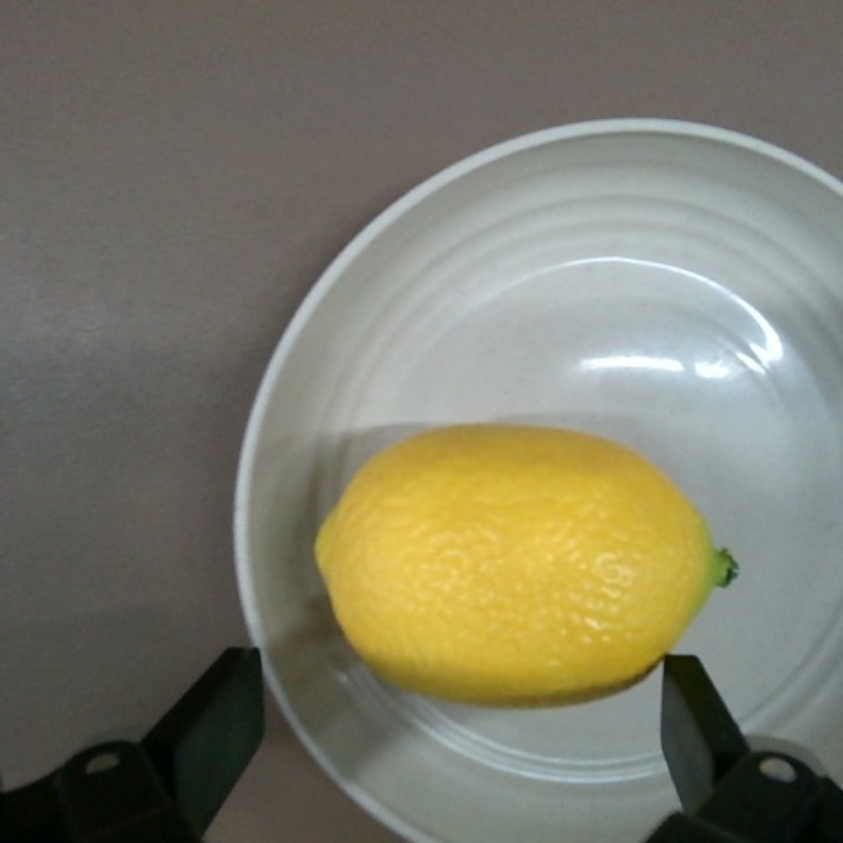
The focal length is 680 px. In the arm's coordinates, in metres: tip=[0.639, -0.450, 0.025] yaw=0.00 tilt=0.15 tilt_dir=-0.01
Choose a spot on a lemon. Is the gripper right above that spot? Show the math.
Lemon: at (506, 562)
Going straight down, the gripper lands at: (453, 638)
Offset right in the picture ~ 0.007 m
Offset up in the picture ~ 0.039 m
Picture right, in the arm's axes = (cos(yaw), sin(yaw)) = (cos(0.00), sin(0.00)) = (1.000, 0.000)
Picture up, in the arm's axes = (-sin(yaw), cos(yaw)) = (0.000, 1.000)
Move = offset right * picture right + offset up * picture up = 0.007 * (1.000, 0.000) + 0.039 * (0.000, 1.000) = (0.007, 0.039) m
New position = tip + move = (0.639, -0.450) + (0.007, 0.039) = (0.646, -0.411) m
Distance to move = sqrt(0.007**2 + 0.039**2) = 0.040 m
Lined up (within 0.02 m)? 0.040 >= 0.02, so no
